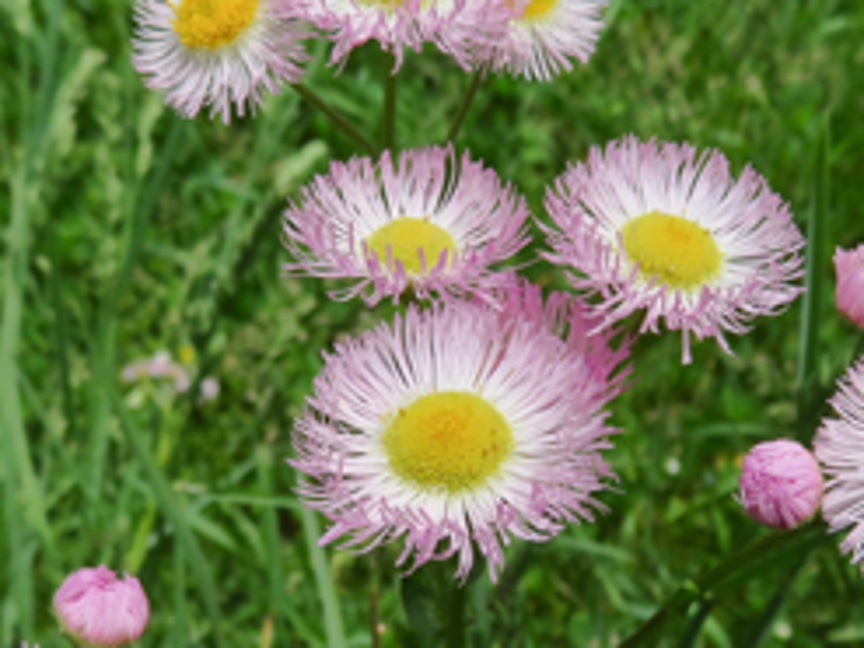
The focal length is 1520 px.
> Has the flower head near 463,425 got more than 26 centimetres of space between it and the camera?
nope
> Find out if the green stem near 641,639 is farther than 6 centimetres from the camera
yep
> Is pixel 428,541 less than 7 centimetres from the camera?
nope
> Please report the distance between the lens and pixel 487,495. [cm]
11.8
